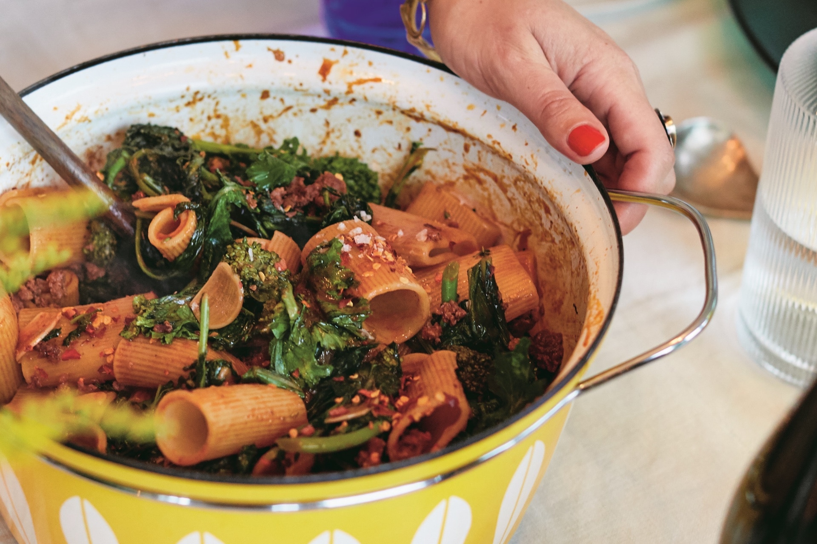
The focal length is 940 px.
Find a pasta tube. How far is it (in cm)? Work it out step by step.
Location: (224, 421)
Edges: (156, 432), (305, 406)
Size in pixels = √((305 − 156)² + (432 − 406)²) = 151 px
Physical size ≈ 4.9 cm
Distance = focal length × physical size / size in pixels = 940 × 4.9 / 151 = 30.5 cm
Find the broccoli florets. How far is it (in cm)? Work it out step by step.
Location: (255, 270)
Edges: (233, 244), (280, 298)
Size in pixels = √((280 − 233)² + (298 − 244)²) = 72 px
Physical size ≈ 2.7 cm
Distance = focal length × physical size / size in pixels = 940 × 2.7 / 72 = 35.2 cm
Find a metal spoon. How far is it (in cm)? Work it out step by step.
Location: (713, 170)
Edges: (686, 119), (740, 219)
Size in pixels = √((740 − 686)² + (219 − 119)²) = 114 px
Physical size ≈ 6.1 cm
Distance = focal length × physical size / size in pixels = 940 × 6.1 / 114 = 50.3 cm
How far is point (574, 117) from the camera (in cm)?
34.2
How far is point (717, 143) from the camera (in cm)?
52.4
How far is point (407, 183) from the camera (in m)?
0.437
